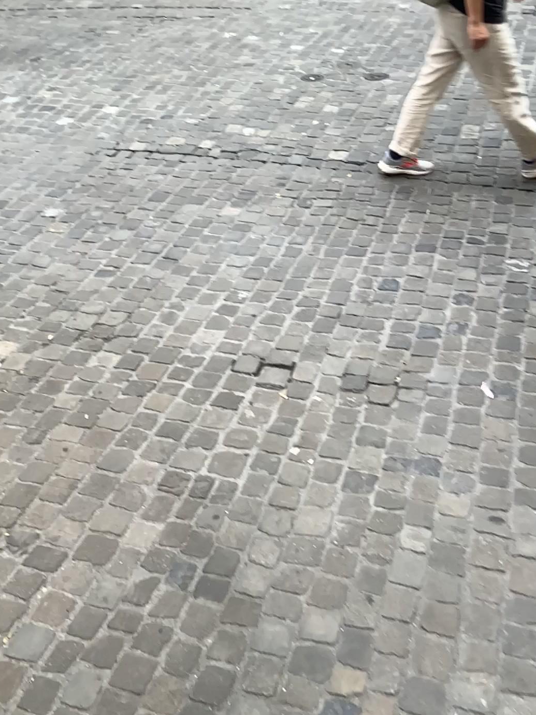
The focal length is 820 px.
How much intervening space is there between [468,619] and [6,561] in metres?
1.25

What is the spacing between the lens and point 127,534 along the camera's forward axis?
2.35 m

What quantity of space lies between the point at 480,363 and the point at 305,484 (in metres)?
0.86

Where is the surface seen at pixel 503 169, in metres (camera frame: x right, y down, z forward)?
(1.26, -1.01, 4.35)

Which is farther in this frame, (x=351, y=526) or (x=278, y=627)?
(x=351, y=526)

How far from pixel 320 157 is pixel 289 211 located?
0.70 meters

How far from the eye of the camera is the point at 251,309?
3.30m

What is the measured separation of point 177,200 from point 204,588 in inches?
97.6

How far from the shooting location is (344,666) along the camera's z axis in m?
1.96

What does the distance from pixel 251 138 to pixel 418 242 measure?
5.25 ft

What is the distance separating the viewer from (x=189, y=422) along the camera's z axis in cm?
275

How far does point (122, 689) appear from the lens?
6.37 feet

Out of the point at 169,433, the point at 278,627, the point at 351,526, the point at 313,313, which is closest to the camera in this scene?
the point at 278,627

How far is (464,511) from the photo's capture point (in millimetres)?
2356

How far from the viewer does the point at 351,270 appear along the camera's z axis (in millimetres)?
3511

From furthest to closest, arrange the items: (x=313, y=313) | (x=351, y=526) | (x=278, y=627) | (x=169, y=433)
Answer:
(x=313, y=313), (x=169, y=433), (x=351, y=526), (x=278, y=627)

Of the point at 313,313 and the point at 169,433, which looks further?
the point at 313,313

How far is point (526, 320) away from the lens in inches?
123

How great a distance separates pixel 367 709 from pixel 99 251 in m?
2.50

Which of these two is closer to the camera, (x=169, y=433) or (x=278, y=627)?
(x=278, y=627)

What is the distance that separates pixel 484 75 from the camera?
150 inches

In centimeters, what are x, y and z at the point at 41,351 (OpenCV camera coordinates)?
(-85, -2, 311)

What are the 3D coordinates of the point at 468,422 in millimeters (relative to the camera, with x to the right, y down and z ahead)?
(656, 210, 2671)
